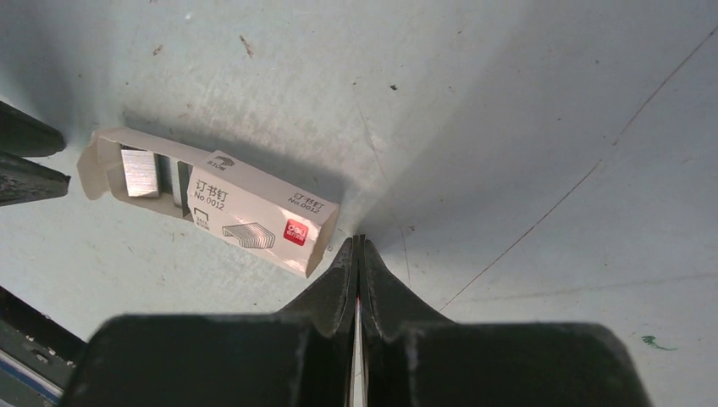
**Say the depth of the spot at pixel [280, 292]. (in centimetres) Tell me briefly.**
From where the picture was taken, the spot at pixel [280, 292] is about 18 cm away.

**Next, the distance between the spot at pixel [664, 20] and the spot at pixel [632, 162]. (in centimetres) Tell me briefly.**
Going straight from the spot at pixel [664, 20] to the spot at pixel [632, 162] covers 4 cm.

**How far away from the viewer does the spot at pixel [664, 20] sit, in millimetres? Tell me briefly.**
The camera sees the spot at pixel [664, 20] at a depth of 95 mm.

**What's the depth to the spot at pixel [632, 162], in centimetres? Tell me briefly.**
The range from the camera to the spot at pixel [632, 162] is 11 cm.

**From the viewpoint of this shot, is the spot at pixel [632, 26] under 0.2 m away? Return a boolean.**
true

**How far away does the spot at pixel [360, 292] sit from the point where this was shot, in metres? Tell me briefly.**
The spot at pixel [360, 292] has a depth from the camera of 0.09 m.

